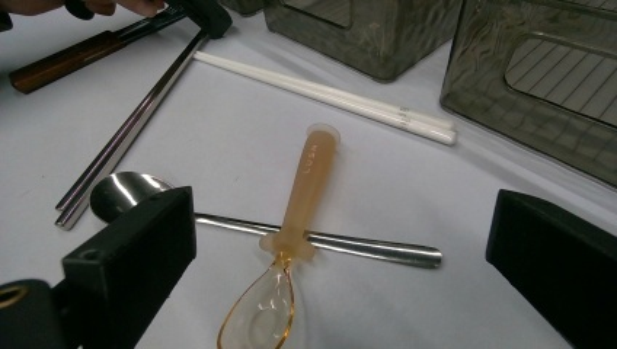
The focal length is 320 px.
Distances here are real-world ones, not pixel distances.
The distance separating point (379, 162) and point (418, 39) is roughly 0.104 m.
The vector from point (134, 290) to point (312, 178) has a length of 0.119 m.
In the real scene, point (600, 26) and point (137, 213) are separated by 0.181 m, point to point.
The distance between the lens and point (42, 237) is 0.178 m.
